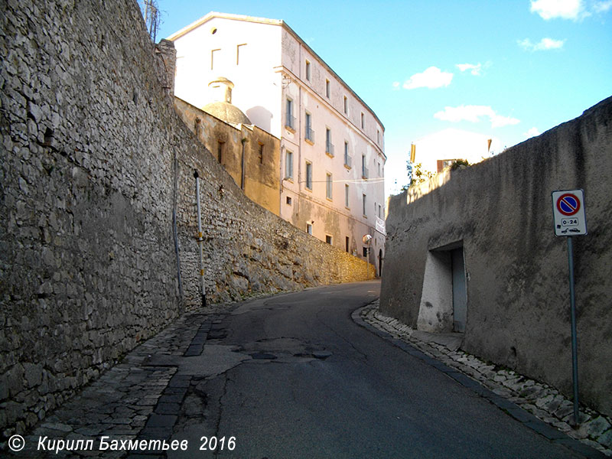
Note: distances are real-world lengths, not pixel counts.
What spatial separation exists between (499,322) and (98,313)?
5.43 meters

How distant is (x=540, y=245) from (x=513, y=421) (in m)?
2.40

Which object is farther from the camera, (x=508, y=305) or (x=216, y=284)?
(x=216, y=284)

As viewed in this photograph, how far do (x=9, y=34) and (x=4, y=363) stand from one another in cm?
285

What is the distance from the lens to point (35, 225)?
5227 millimetres

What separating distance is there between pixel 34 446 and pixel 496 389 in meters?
5.10

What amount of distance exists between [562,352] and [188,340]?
20.8ft

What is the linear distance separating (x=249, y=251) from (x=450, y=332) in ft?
33.7

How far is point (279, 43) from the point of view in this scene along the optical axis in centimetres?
3181

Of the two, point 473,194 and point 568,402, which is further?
point 473,194

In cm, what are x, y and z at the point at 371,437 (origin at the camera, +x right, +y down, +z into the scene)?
(58, 183, 481)

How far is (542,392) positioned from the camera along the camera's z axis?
20.2 feet

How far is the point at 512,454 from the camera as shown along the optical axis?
4.55m

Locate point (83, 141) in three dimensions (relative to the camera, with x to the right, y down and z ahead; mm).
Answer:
(-2759, -1084, 6750)

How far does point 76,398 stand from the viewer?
5.75 meters

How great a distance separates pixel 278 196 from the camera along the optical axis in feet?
99.3

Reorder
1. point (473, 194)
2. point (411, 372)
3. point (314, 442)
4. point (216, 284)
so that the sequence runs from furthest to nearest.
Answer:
1. point (216, 284)
2. point (473, 194)
3. point (411, 372)
4. point (314, 442)

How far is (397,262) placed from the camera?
1325 cm

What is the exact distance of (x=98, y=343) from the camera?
22.5 feet

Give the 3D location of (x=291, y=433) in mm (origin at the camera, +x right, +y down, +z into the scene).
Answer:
(-133, 1824, 4879)

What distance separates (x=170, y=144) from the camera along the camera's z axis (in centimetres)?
1314

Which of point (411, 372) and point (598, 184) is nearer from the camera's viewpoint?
point (598, 184)

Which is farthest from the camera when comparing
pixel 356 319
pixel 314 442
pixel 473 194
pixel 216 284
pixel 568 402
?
pixel 216 284
